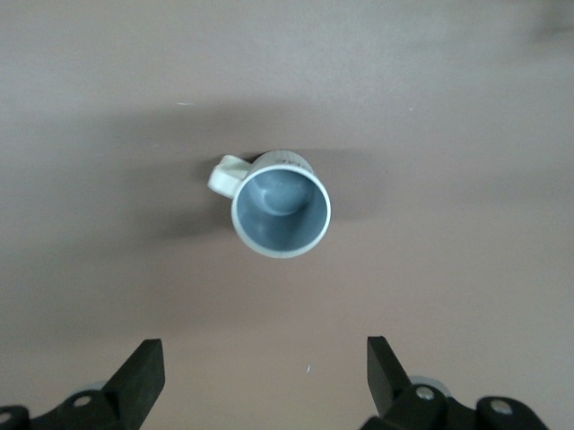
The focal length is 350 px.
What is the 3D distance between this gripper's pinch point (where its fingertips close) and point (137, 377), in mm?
59

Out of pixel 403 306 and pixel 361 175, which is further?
pixel 403 306

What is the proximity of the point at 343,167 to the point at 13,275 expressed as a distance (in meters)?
0.41

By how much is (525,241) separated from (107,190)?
1.587 feet

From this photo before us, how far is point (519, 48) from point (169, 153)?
1.198 feet

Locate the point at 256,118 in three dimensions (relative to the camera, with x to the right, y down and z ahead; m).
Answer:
(-0.033, -0.099, 0.353)

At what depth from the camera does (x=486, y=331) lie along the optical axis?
0.46 m

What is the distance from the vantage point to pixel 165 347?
0.45m

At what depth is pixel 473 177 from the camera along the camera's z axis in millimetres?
381

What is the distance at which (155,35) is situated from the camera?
1.059 feet

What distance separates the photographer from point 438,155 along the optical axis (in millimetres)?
371

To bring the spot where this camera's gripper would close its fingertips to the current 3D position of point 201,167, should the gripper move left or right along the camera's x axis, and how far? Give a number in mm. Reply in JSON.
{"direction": "left", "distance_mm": 83}

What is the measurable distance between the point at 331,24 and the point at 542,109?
0.24 metres

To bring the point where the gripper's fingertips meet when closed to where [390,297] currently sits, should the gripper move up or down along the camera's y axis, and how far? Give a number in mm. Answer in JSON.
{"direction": "down", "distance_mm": 42}

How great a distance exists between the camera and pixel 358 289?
1.403 feet

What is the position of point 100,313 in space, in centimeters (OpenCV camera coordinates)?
(-23.5, 12.1, 43.0)

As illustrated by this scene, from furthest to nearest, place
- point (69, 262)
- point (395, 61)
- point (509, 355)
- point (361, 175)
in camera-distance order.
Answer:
1. point (509, 355)
2. point (69, 262)
3. point (361, 175)
4. point (395, 61)

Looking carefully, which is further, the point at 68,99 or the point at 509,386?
the point at 509,386

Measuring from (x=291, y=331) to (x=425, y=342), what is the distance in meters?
0.18

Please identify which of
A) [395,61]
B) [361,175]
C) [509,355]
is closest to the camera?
[395,61]

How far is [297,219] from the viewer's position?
0.37 meters

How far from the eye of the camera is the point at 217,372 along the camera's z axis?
46.8 cm

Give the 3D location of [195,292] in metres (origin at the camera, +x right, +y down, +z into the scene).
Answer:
(-0.114, 0.093, 0.423)

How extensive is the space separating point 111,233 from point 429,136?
0.36 metres

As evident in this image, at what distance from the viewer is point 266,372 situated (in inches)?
18.52

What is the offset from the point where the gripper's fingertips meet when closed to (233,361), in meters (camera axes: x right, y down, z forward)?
(-0.064, 0.135, 0.299)
